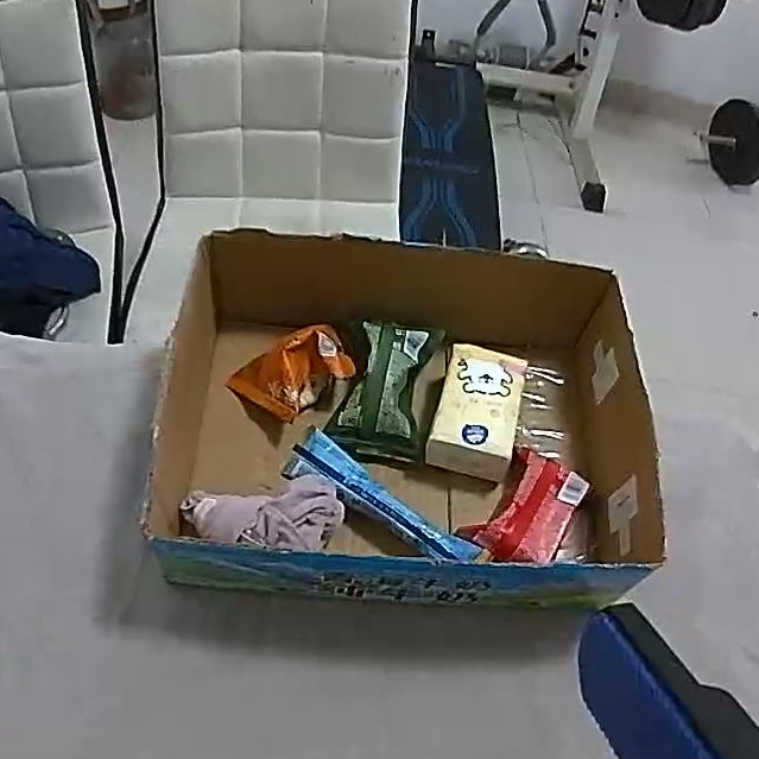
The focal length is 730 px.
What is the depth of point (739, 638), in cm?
45.8
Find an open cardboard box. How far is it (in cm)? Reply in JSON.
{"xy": [621, 405], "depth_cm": 48.6}
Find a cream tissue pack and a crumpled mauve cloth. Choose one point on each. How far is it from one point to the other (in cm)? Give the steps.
Cream tissue pack: at (475, 410), depth ≈ 51.0 cm
Crumpled mauve cloth: at (267, 514), depth ≈ 46.4 cm
Difference in the image plane ≈ 16.2 cm
Depth difference = 51.0 − 46.4 = 4.6 cm
Total distance = √(difference in the image plane² + depth difference²) = √(16.2² + 4.6²) = 16.8 cm
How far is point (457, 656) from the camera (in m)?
0.461
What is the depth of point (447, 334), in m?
0.591
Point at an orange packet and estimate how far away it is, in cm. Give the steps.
Location: (293, 368)
Edge pixels: (251, 407), (337, 339)
Apparent size = √((337 − 251)² + (407 − 339)²) = 110 px
Physical size ≈ 8.2 cm
Distance from the camera = focal length × physical size / apparent size = 730 × 8.2 / 110 = 54.4 cm
